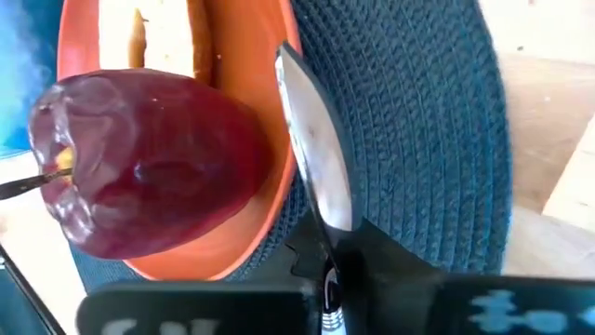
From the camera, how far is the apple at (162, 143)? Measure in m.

0.094 metres.

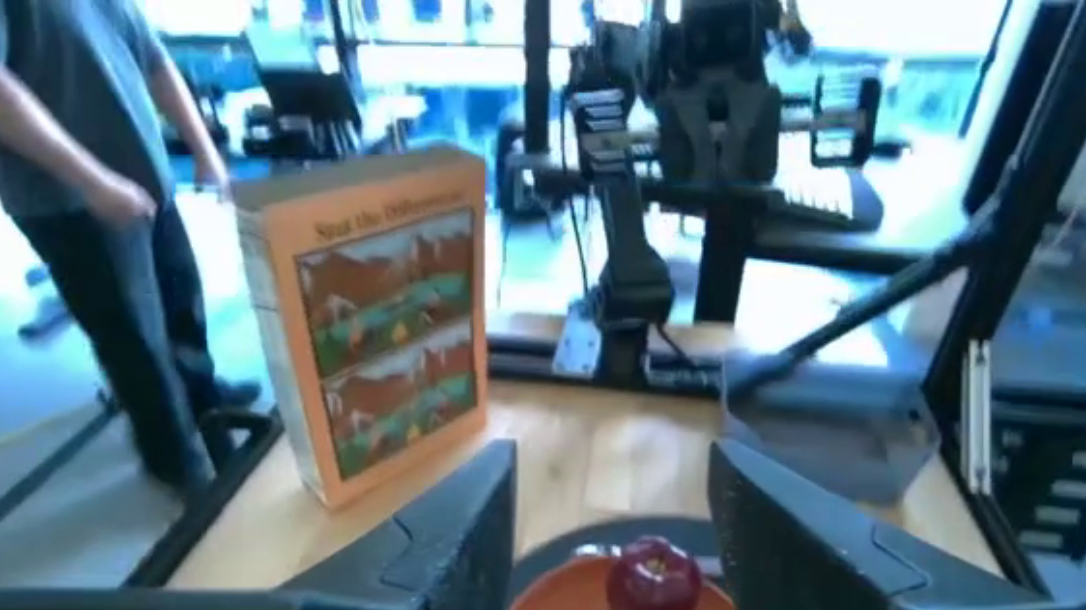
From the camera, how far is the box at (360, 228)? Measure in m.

0.486 metres.

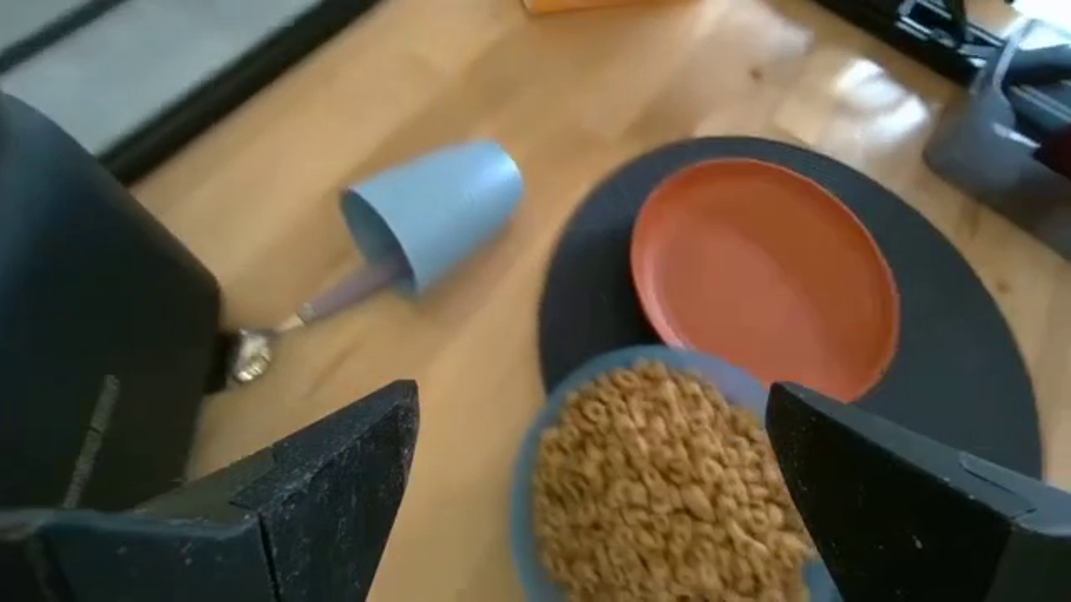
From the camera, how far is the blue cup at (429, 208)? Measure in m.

0.320 metres.

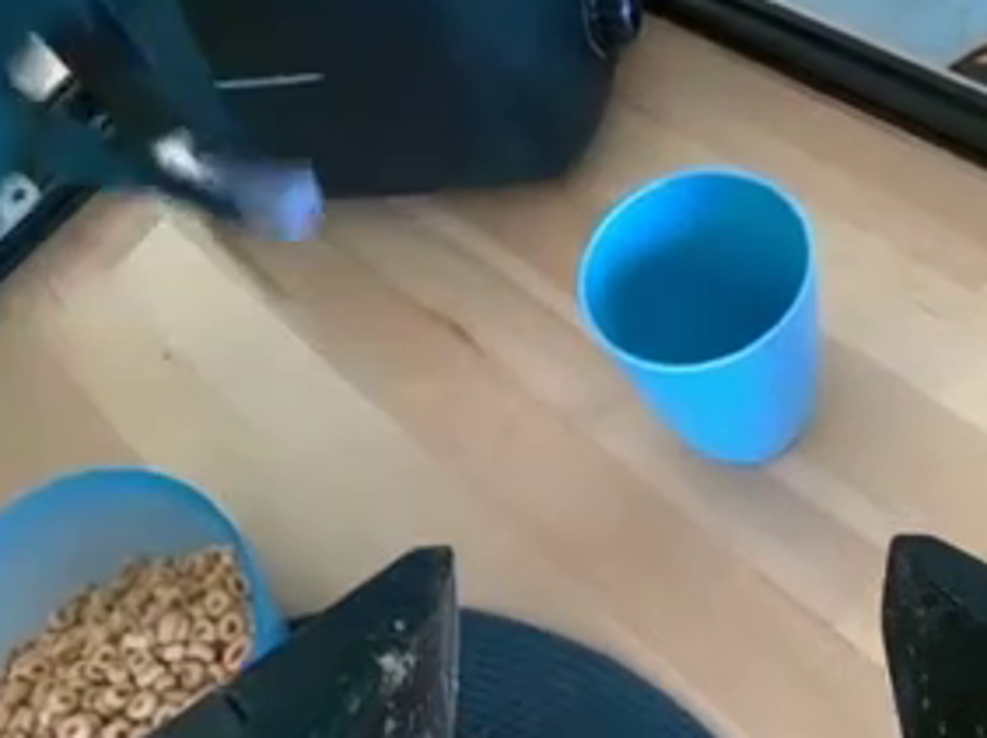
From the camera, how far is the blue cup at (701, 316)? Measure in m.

0.435 metres.

